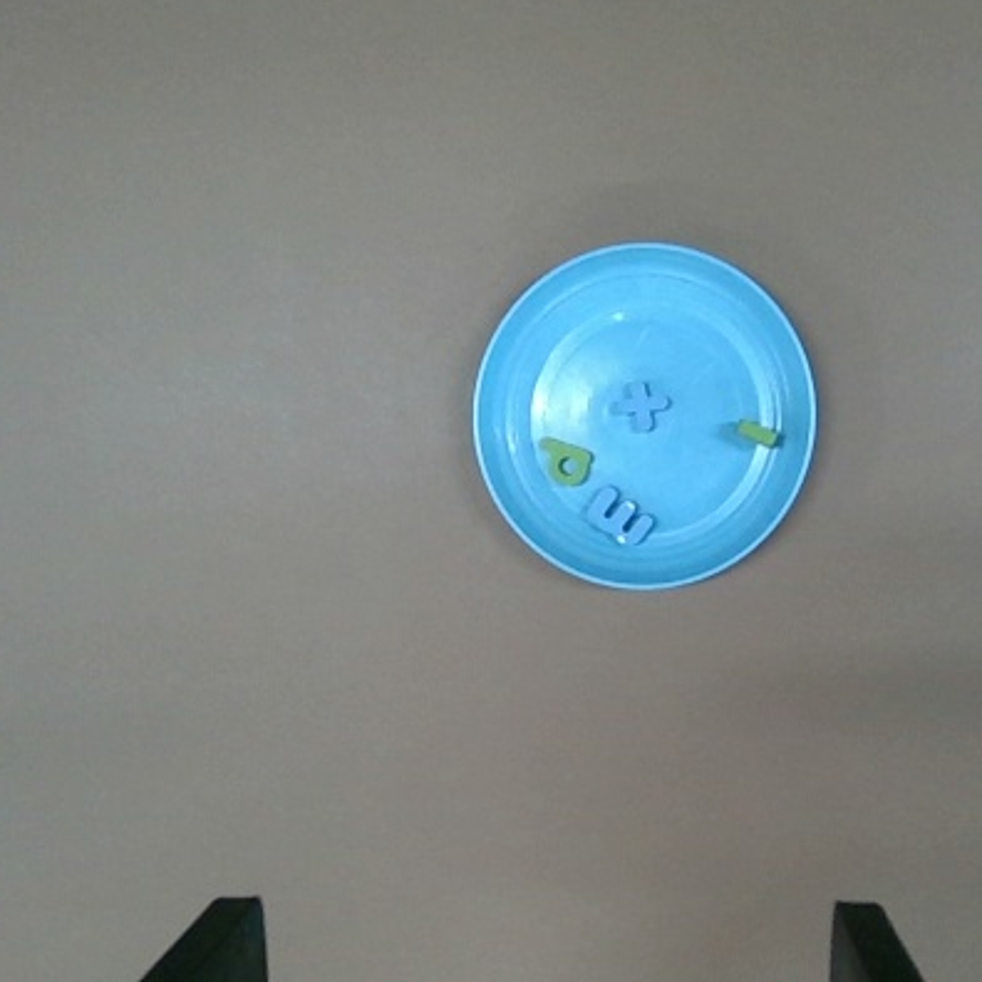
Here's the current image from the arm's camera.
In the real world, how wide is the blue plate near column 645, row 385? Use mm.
About 198 millimetres.

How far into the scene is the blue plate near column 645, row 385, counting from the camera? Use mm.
About 577 millimetres.

